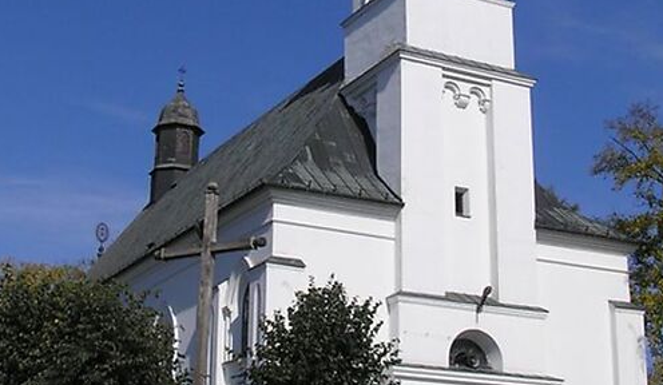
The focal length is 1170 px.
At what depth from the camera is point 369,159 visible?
28.7 meters

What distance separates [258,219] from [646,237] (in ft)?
43.8

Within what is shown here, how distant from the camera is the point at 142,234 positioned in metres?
41.3

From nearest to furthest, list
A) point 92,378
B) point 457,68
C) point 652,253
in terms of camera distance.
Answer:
point 92,378 → point 457,68 → point 652,253

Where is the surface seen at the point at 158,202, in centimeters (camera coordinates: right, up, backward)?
(-676, -39, -4551)

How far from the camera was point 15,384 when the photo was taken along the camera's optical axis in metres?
21.5

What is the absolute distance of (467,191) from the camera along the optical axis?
1108 inches

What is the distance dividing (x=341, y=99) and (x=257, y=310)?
711cm

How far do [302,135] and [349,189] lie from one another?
3.35 m

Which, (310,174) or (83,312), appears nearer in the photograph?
(83,312)

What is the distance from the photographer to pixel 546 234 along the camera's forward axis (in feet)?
95.0

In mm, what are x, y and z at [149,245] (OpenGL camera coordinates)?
(-5705, -1651, -36433)

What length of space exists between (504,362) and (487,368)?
16.8 inches

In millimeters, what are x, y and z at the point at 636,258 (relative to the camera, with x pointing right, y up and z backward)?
(9000, -1950, -34525)

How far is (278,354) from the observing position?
69.5ft

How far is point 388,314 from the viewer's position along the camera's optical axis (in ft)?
86.3

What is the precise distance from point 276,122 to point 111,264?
10.3 meters

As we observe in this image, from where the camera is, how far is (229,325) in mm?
27803

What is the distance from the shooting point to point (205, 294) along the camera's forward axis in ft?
55.1

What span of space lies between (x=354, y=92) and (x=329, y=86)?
9.20 feet

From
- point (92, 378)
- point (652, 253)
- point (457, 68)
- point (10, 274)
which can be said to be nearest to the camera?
point (92, 378)

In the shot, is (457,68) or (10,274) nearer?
(10,274)
